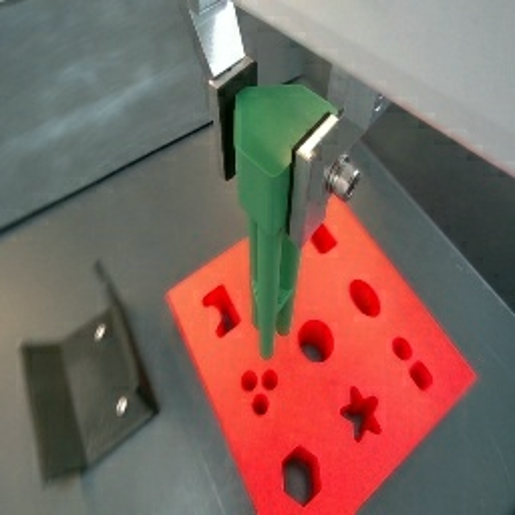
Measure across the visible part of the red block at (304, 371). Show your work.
Physical size ≈ 22.8 cm
Edges: (223, 428), (415, 294)
Size in pixels = sqrt((415 - 223)^2 + (428 - 294)^2) = 234 px
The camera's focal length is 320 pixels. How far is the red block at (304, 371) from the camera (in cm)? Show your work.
Distance from the camera = focal length * physical size / size in pixels = 320 * 22.8 / 234 = 31.2 cm
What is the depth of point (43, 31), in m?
0.434
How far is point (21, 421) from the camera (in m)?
0.337
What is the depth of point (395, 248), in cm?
42.8
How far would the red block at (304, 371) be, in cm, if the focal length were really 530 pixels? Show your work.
Distance from the camera = focal length * physical size / size in pixels = 530 * 22.8 / 234 = 51.6 cm
